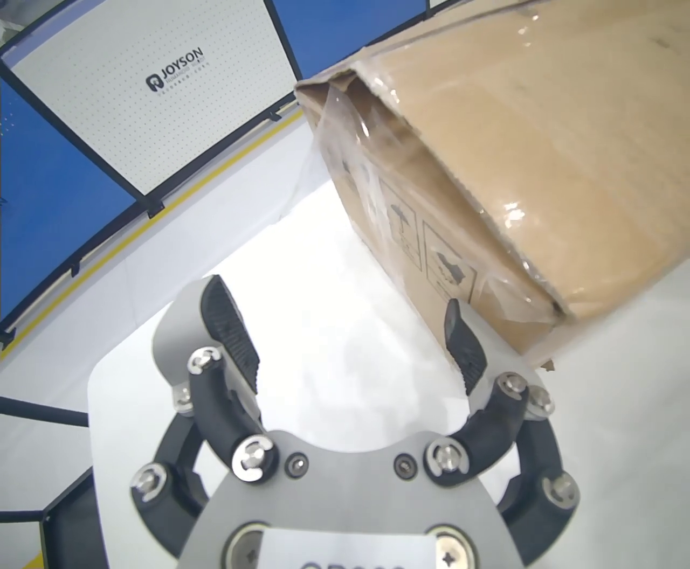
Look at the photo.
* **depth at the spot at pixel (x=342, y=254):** 30.8 cm
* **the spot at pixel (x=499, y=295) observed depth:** 8.9 cm
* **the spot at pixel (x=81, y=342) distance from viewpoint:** 134.5 cm
